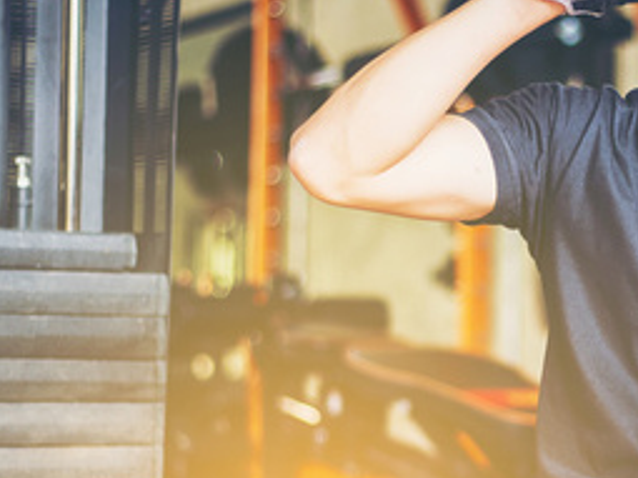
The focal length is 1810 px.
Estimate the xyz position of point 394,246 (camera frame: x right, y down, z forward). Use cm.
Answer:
(35, 3, 843)

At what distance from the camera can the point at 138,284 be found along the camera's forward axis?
8.18 feet

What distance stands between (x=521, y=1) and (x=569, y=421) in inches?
15.8

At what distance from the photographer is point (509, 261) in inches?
295

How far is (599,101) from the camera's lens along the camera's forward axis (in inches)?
70.4

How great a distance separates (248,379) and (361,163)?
13.1ft

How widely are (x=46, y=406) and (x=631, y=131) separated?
100 centimetres

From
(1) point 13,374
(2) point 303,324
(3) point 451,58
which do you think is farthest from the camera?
(2) point 303,324

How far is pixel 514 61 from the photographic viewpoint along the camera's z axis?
4.81 m

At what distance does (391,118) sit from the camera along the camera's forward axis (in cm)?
168

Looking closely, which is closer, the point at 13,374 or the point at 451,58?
the point at 451,58

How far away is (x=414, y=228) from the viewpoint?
8240 millimetres

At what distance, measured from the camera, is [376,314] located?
241 inches

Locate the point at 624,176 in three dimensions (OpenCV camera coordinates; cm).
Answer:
(30, -6, 174)

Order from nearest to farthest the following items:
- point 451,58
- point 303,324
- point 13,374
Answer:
point 451,58
point 13,374
point 303,324

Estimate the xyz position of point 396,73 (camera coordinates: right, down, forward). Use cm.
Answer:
(7, -15, 168)

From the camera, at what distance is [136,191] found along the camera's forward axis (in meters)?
2.64

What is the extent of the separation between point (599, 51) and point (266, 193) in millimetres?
1586

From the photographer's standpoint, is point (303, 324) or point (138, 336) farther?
point (303, 324)

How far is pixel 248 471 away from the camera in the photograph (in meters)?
5.51

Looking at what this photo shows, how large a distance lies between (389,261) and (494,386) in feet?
13.4

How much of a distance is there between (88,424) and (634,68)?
5086mm
